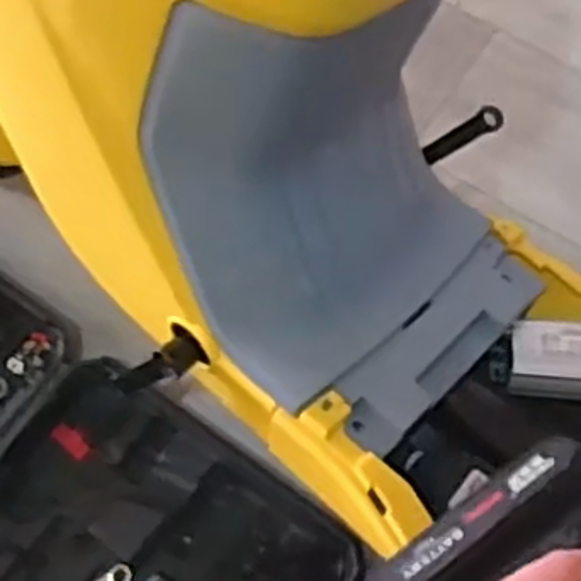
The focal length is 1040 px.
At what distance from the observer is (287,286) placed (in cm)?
68.8

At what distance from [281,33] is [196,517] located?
494 millimetres

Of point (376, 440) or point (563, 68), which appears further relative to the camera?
point (563, 68)

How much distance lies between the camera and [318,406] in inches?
27.13

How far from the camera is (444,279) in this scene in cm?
76.3

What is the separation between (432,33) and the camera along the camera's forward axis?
116.4 centimetres

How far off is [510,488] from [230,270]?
11.58 inches

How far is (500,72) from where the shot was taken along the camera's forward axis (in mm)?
1148

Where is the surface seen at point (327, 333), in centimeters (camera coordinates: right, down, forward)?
(2.5, 2.9, 70.6)

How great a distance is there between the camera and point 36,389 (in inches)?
36.63

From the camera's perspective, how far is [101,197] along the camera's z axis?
2.498ft

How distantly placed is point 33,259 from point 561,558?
741mm

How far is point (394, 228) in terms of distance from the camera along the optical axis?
2.387 ft

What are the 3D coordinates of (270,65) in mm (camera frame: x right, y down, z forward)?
(-11, -127, 596)

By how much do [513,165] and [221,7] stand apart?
624 millimetres

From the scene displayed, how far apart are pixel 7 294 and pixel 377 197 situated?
432 mm

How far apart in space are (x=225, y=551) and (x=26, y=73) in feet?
1.474

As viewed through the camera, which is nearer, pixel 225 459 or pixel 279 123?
pixel 279 123

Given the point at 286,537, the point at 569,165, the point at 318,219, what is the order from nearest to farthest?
the point at 318,219 < the point at 286,537 < the point at 569,165

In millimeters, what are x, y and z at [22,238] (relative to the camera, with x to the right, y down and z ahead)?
(-263, -51, 1017)

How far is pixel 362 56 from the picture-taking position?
63.4 cm

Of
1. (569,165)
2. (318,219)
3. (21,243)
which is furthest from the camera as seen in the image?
(569,165)

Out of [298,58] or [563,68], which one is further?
[563,68]
